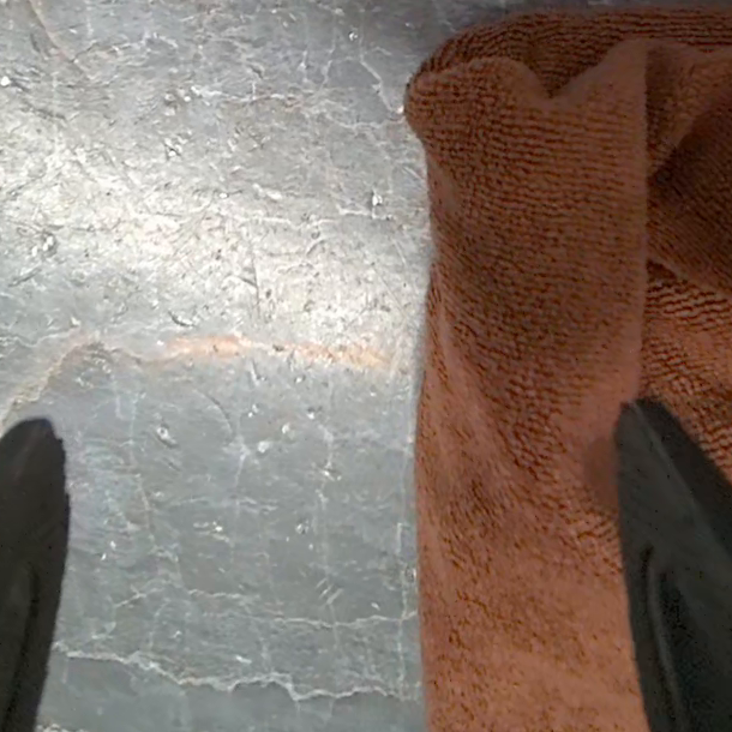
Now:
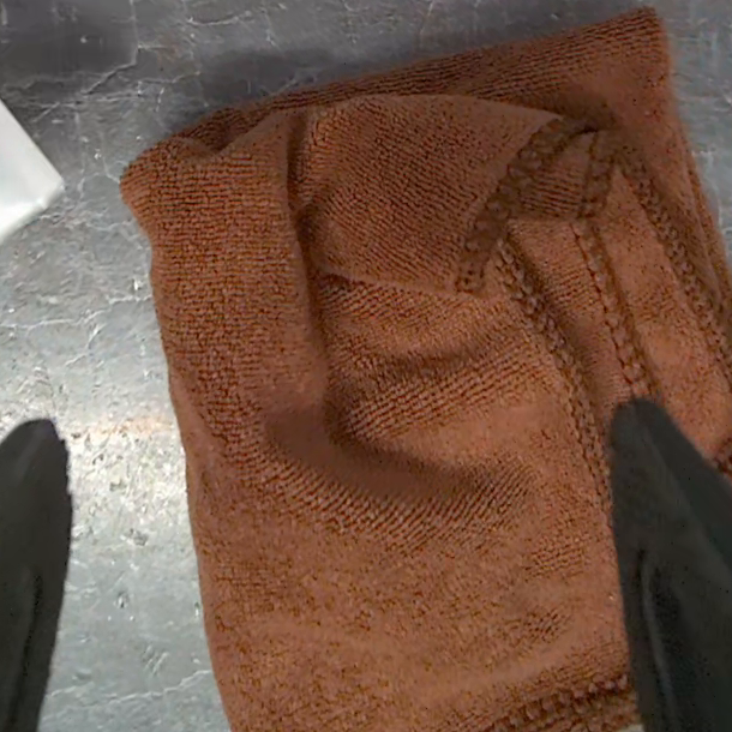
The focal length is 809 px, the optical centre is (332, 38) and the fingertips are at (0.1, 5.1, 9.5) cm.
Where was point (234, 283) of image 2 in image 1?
[573, 280]
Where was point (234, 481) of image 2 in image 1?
[532, 522]
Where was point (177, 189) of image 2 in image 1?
[512, 137]
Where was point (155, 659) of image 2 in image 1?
[330, 592]
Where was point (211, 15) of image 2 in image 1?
out of view
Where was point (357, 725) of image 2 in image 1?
out of view
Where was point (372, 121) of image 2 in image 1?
out of view
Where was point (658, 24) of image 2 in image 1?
out of view
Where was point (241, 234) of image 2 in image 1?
[592, 216]
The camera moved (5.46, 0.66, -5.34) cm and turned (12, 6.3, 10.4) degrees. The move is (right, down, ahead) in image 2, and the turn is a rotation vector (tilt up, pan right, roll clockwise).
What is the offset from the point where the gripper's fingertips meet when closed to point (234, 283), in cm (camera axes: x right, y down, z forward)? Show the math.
Match in image 1: (573, 280)
Lens distortion: small
Without the rotation = (573, 280) rotated by (-12, -6.3, -10.4) degrees = (552, 424)
Parallax in x = 552 - 234 = 318 px
Pixels from centre = 552 - 332 = 220 px
Depth = (focal length × move right - pixels from centre × move ahead) / parallax = (809 × 5.46 - 220 × (-5.34)) / 318 = (4417.14 - (-1174.8)) / 318 = 5591.94 / 318 = 17.6 cm
Right of the camera ≈ -2.1 cm
Down from the camera ≈ 5.0 cm
From the fingertips = (right, down, depth) - fingertips = (-2.1, 5.0, 17.6) - (0.1, 5.1, 9.5) = (-2.2, -0.1, 8.1) cm
Would closing now pinch that exact spot? no
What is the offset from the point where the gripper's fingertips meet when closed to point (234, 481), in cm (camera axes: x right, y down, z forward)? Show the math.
Match in image 1: (532, 522)
Lens distortion: small
Without the rotation = (532, 522) rotated by (-12, -6.3, -10.4) degrees = (575, 723)
Parallax in x = 575 - 234 = 341 px
Pixels from centre = 575 - 332 = 243 px
Depth = (focal length × move right - pixels from centre × move ahead) / parallax = (809 × 5.46 - 243 × (-5.34)) / 341 = (4417.14 - (-1297.62)) / 341 = 5714.76 / 341 = 16.8 cm
Right of the camera ≈ -2.0 cm
Down from the camera ≈ 8.6 cm
From the fingertips = (right, down, depth) - fingertips = (-2.0, 8.6, 16.8) - (0.1, 5.1, 9.5) = (-2.1, 3.5, 7.3) cm
Would closing now pinch that exact spot? no
